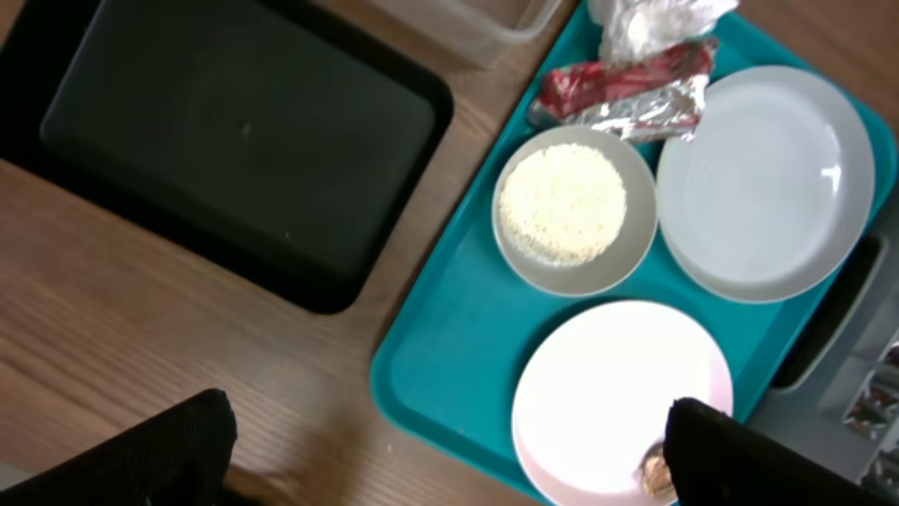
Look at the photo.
### The foil wrapper at x=638, y=103 would fall on which page of a book spread, left or right, if the image is printed mirrored?
left

### Should a person facing the camera turn right to look at the small grey-white bowl at x=585, y=280?
no

### Which half of a non-mirrored copy of this photo contains the small grey-white bowl at x=585, y=280, right or left?
right

